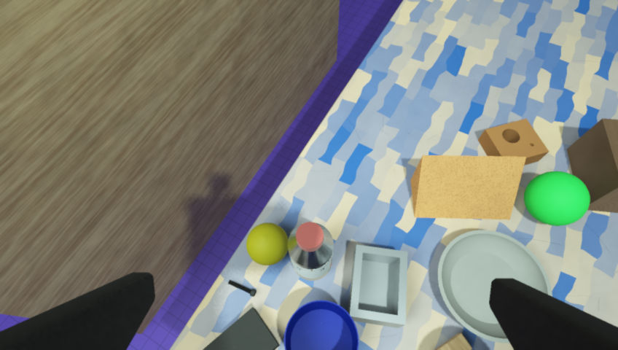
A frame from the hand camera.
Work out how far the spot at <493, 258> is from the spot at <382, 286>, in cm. 15.7
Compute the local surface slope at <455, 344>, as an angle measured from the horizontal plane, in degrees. 0
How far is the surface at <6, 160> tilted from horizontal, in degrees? 90
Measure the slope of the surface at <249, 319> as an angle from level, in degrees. 10
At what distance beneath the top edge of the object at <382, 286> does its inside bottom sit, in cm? 3.7
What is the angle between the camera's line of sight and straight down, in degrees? 27
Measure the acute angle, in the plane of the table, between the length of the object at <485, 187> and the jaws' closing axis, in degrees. 1
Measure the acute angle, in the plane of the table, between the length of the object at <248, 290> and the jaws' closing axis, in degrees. 22
